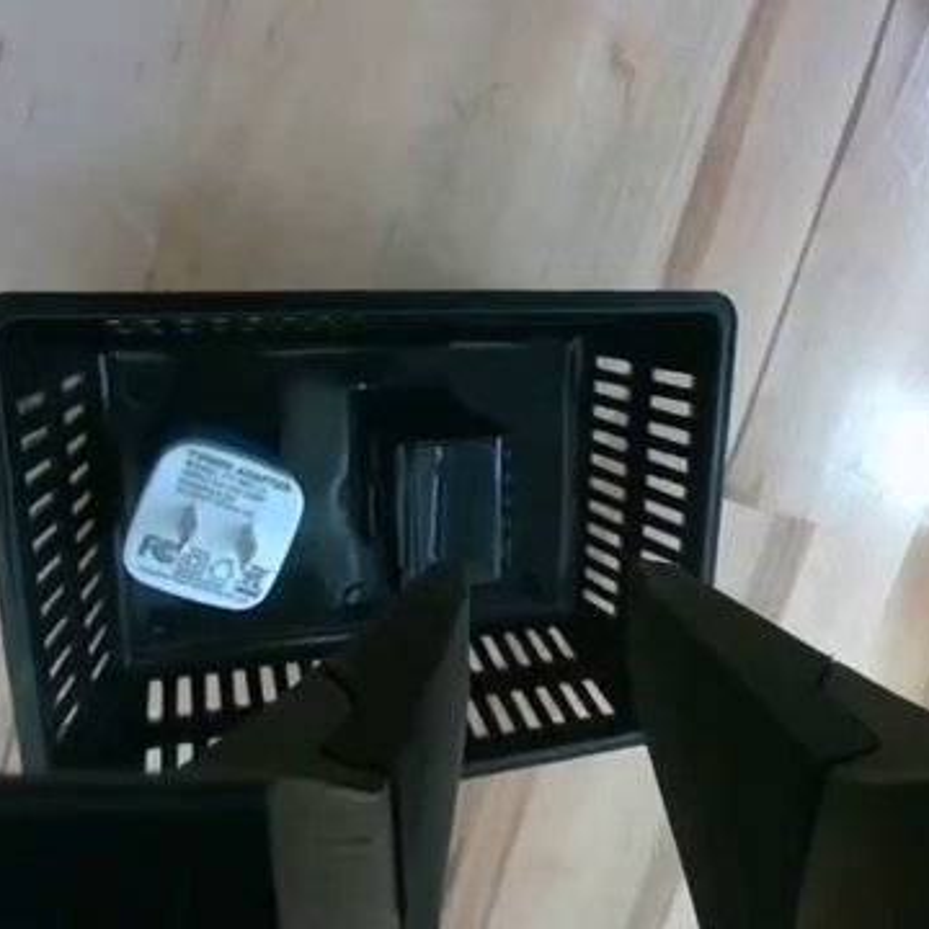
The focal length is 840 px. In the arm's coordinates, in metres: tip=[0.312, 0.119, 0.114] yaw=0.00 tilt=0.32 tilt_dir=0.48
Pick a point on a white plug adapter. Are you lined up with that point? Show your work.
White plug adapter: at (212, 525)
Going straight down, the gripper lands at: (411, 454)
Offset right in the image ≈ -0.047 m
Offset up in the image ≈ -0.009 m
Image right, in the arm's axes = (cos(yaw), sin(yaw)) = (cos(0.00), sin(0.00)) = (1.000, 0.000)
Image up, in the arm's axes = (-sin(yaw), cos(yaw)) = (0.000, 1.000)
Move = offset right * image right + offset up * image up = -0.047 * (1.000, 0.000) + (-0.009) * (0.000, 1.000) = (-0.047, -0.009) m
Target = tip + move = (0.312, 0.119) + (-0.047, -0.009) = (0.265, 0.110) m
Length of the move = sqrt((-0.047)^2 + (-0.009)^2) = 0.048 m
Lined up (within 0.02 m)? 0.048 >= 0.02, so no
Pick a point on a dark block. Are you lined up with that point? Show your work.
Dark block: at (442, 499)
Going straight down, the gripper lands at: (411, 454)
Offset right in the image ≈ 0.007 m
Offset up in the image ≈ -0.012 m
Image right, in the arm's axes = (cos(yaw), sin(yaw)) = (cos(0.00), sin(0.00)) = (1.000, 0.000)
Image up, in the arm's axes = (-sin(yaw), cos(yaw)) = (0.000, 1.000)
Move = offset right * image right + offset up * image up = 0.007 * (1.000, 0.000) + (-0.012) * (0.000, 1.000) = (0.007, -0.012) m
Target = tip + move = (0.312, 0.119) + (0.007, -0.012) = (0.319, 0.107) m
Length of the move = sqrt(0.007^2 + (-0.012)^2) = 0.014 m
Lined up (within 0.02 m)? 0.014 < 0.02, so yes
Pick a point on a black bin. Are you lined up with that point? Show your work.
Black bin: at (29, 519)
Going straight down, the gripper lands at: (411, 454)
Offset right in the image ≈ -0.081 m
Offset up in the image ≈ -0.003 m
Image right, in the arm's axes = (cos(yaw), sin(yaw)) = (cos(0.00), sin(0.00)) = (1.000, 0.000)
Image up, in the arm's axes = (-sin(yaw), cos(yaw)) = (0.000, 1.000)
Move = offset right * image right + offset up * image up = -0.081 * (1.000, 0.000) + (-0.003) * (0.000, 1.000) = (-0.081, -0.003) m
Target = tip + move = (0.312, 0.119) + (-0.081, -0.003) = (0.231, 0.116) m
Length of the move = sqrt((-0.081)^2 + (-0.003)^2) = 0.081 m
Lined up (within 0.02 m)? 0.081 >= 0.02, so no
